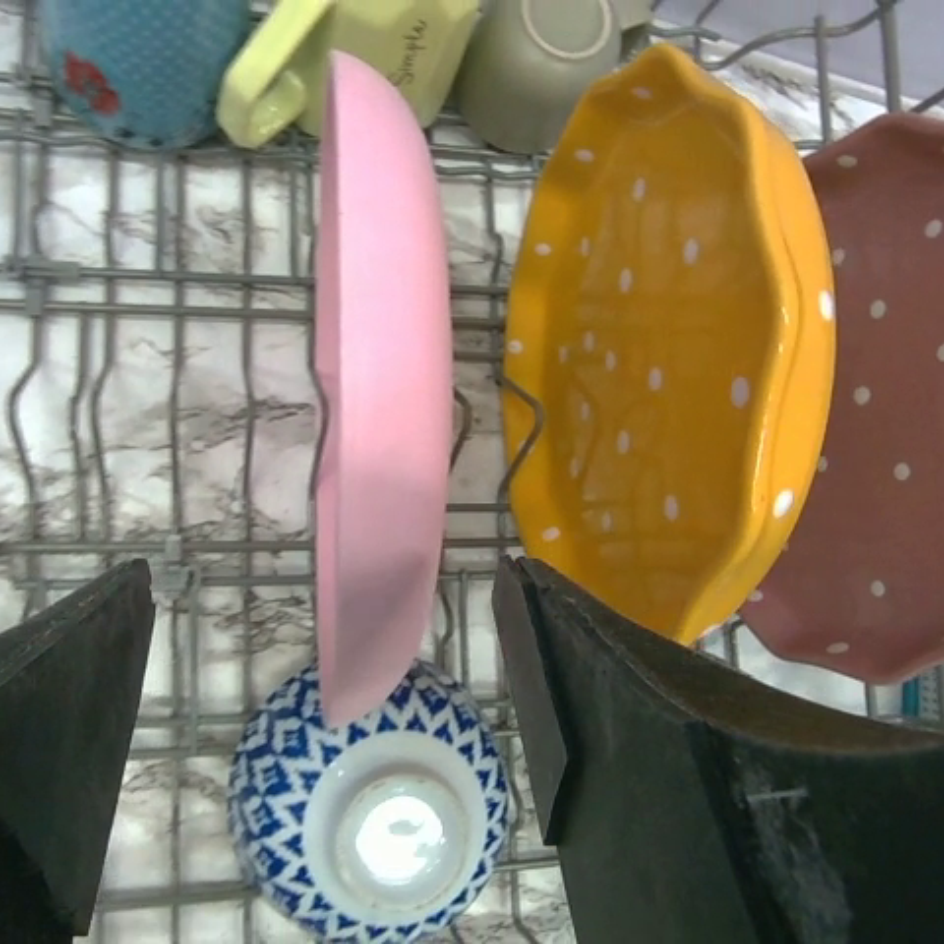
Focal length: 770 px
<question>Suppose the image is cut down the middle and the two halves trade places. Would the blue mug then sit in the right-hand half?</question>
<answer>yes</answer>
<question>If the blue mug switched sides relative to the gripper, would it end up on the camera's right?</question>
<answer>yes</answer>
